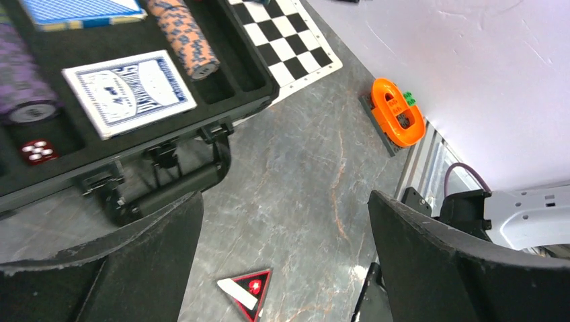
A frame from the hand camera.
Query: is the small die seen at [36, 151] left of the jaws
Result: yes
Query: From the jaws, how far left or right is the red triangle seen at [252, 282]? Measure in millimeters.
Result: Estimate: 40 mm to the left.
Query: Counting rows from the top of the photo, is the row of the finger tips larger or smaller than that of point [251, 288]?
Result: The row number is smaller for the finger tips.
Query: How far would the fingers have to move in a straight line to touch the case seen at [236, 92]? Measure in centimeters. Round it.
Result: About 22 cm from the case seen at [236, 92].
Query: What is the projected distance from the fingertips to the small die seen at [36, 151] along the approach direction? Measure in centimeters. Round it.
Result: 7 cm forward.
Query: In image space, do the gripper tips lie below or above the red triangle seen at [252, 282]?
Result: The gripper tips appear above the red triangle seen at [252, 282] in the picture.
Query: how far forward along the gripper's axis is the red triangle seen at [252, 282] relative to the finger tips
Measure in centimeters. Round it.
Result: Close to 2 cm.
